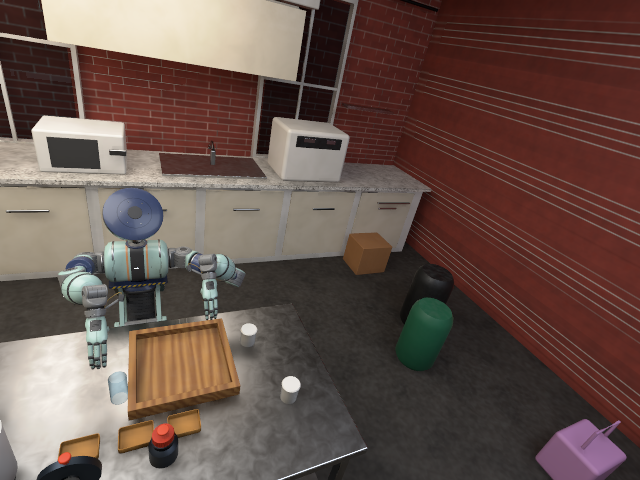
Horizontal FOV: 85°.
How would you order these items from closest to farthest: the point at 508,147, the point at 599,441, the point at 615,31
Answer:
the point at 599,441 → the point at 615,31 → the point at 508,147

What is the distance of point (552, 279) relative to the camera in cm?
340.2

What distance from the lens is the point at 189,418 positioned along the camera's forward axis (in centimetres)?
144.1

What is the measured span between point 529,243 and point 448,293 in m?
1.074

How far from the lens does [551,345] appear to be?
3.439m

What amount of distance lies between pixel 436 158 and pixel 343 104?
1.502 m

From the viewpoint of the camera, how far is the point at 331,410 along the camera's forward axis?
5.255ft

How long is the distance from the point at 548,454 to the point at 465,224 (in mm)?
2503

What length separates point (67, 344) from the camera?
1635mm

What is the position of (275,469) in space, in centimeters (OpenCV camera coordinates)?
(-17.0, 87.4, 133.9)

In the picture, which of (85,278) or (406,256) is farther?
(406,256)

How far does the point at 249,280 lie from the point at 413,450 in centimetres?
218.3

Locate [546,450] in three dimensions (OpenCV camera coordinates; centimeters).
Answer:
(159.9, 148.6, 248.1)

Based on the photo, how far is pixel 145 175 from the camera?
3.188 meters

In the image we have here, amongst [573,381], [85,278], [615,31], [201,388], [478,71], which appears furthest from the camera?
[478,71]

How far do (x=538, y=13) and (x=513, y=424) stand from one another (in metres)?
3.763

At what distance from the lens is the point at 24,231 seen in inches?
115.55

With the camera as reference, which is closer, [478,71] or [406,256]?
[478,71]

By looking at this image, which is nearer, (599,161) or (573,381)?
(599,161)

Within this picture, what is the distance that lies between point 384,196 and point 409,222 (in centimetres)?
67.9

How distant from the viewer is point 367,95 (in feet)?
15.521

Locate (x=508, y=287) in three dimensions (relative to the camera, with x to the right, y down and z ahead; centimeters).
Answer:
(205.1, 51.7, 382.3)

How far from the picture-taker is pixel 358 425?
2.542 meters
